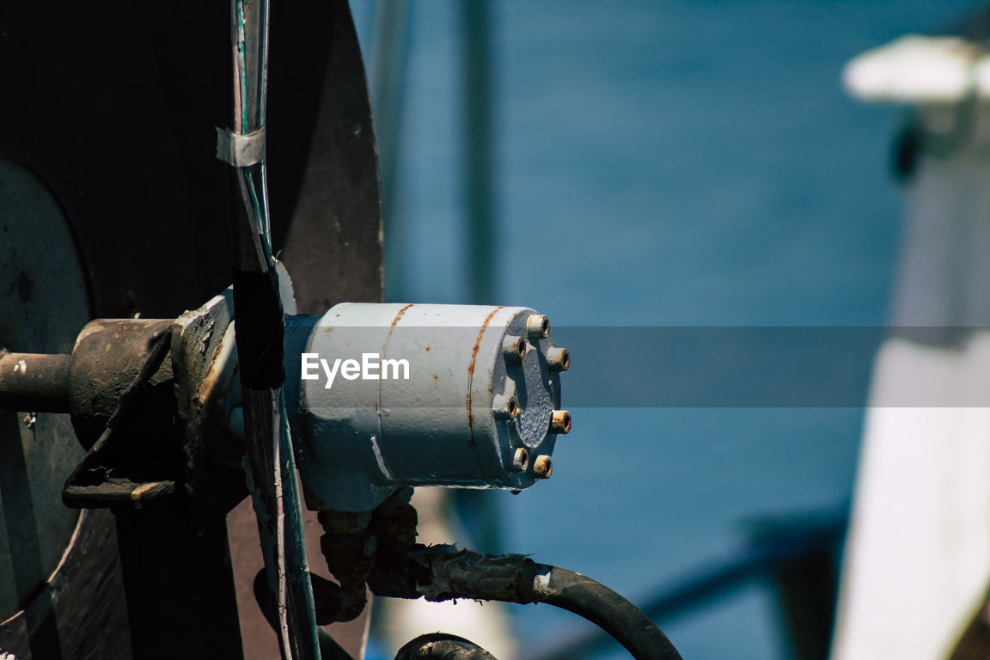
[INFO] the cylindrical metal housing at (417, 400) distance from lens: 0.87 meters
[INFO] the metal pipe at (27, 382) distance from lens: 0.94 meters
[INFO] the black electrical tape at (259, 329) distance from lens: 0.84 meters
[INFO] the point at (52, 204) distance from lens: 1.01 meters
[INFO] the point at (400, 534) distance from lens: 0.97 meters
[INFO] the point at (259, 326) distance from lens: 0.84 meters
